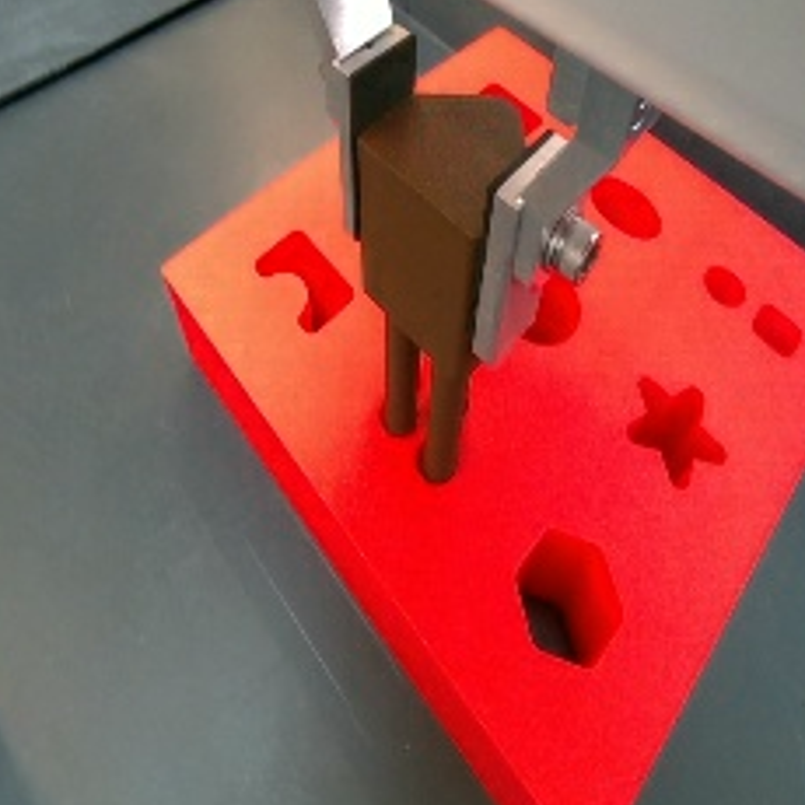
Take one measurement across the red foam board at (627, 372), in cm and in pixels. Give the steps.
Physical size ≈ 23.9 cm
Edge pixels: (342, 570), (802, 252)
Size in pixels = √((802 − 342)² + (570 − 252)²) = 559 px
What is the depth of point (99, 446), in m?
0.25
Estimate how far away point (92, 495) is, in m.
0.24
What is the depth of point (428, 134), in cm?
13.3
